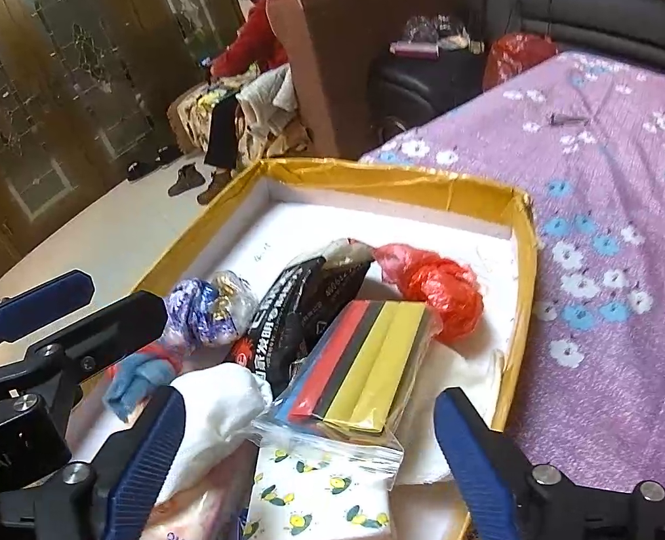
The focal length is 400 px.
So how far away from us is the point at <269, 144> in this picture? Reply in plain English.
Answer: The estimated depth of the point at <269, 144> from the camera is 167.0 cm.
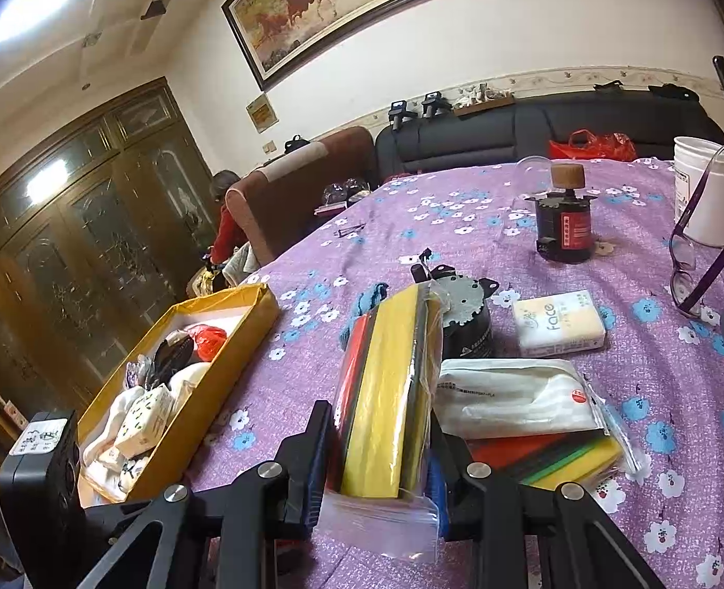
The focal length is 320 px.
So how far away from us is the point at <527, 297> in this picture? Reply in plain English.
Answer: The estimated depth of the point at <527, 297> from the camera is 24.8 cm.
